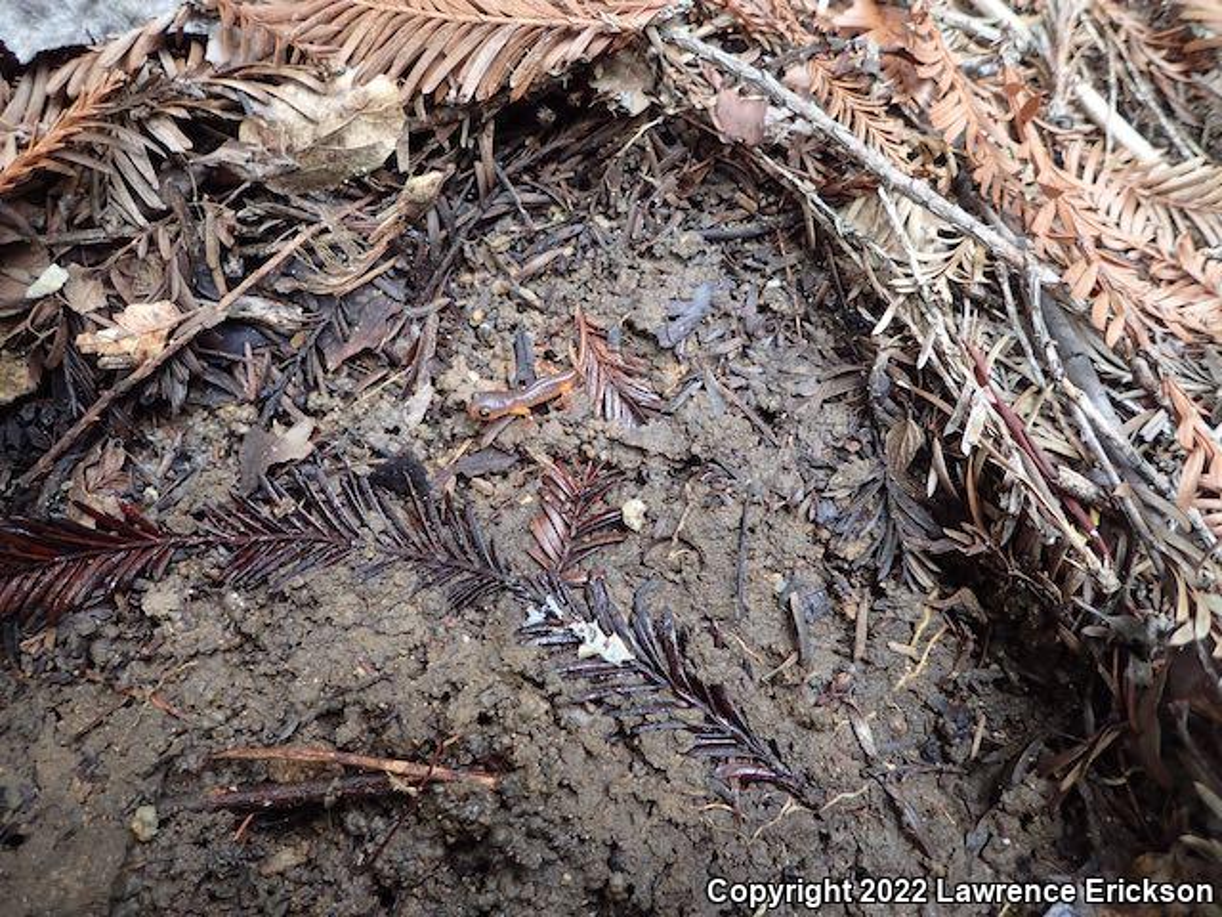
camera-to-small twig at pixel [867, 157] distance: 22 centimetres.
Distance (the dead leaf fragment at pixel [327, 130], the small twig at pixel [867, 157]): 12 centimetres.
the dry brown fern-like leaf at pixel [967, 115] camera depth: 23 centimetres.
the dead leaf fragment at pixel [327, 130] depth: 21 centimetres.
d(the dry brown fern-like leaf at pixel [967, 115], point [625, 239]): 8 centimetres.
